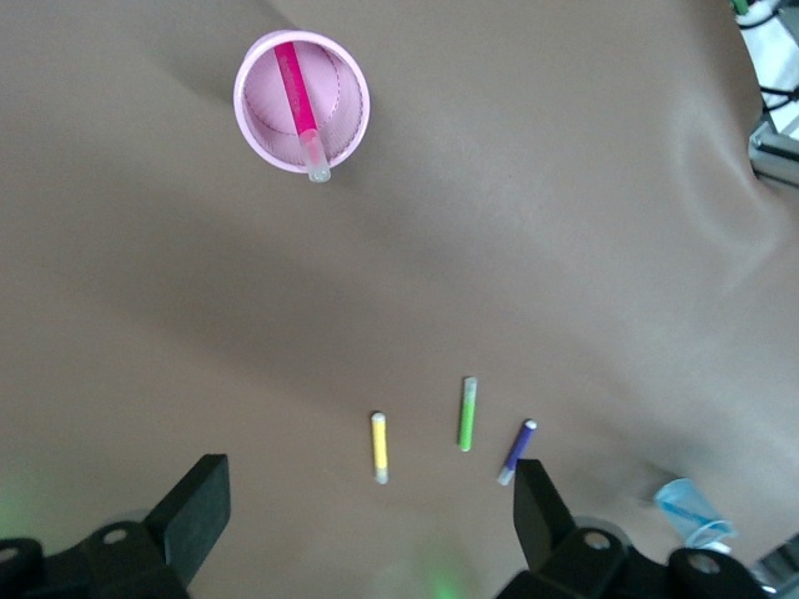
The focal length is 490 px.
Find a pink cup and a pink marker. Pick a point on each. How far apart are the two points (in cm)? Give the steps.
Pink cup: at (250, 131), depth ≈ 32.7 cm
Pink marker: at (295, 89), depth ≈ 35.4 cm
Difference in the image plane ≈ 4.8 cm
Depth difference = 35.4 − 32.7 = 2.7 cm
Total distance = √(difference in the image plane² + depth difference²) = √(4.8² + 2.7²) = 5.5 cm
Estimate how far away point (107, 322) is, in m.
0.464
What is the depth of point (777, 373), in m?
0.848
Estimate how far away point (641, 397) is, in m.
0.772
